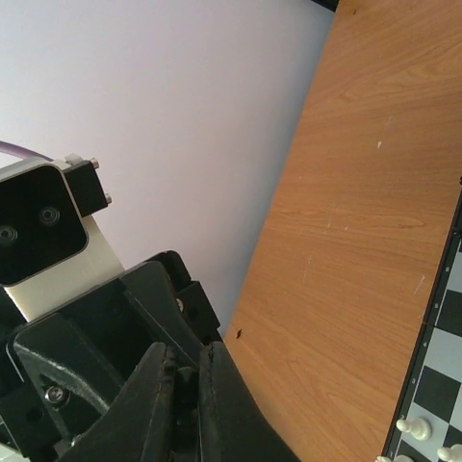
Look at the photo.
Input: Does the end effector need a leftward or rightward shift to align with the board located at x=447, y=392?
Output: Right
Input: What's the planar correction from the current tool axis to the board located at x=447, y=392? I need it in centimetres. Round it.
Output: Right: 19 cm, then down: 17 cm
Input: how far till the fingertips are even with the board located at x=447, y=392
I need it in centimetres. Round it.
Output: Around 12 cm
